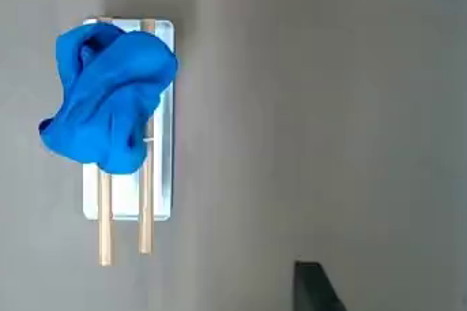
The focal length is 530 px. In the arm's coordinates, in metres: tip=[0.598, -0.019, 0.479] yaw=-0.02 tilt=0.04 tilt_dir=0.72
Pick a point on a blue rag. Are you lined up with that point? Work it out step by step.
Blue rag: pixel (113, 71)
Where the gripper would land: (160, 101)
Offset right in the image ≈ -0.039 m
Offset up in the image ≈ 0.044 m
Image right, in the arm's axes = (cos(yaw), sin(yaw)) = (cos(-0.02), sin(-0.02)) = (1.000, -0.020)
Image up, in the arm's axes = (-sin(yaw), cos(yaw)) = (0.020, 1.000)
Move = offset right × image right + offset up × image up = -0.039 × (1.000, -0.020) + 0.044 × (0.020, 1.000) = (-0.038, 0.045) m
Goal = tip + move = (0.598, -0.019) + (-0.038, 0.045) = (0.560, 0.026) m
Distance to move = √((-0.038)² + 0.045²) = 0.059 m
Lined up (within 0.02 m)? 0.059 ≥ 0.02, so no
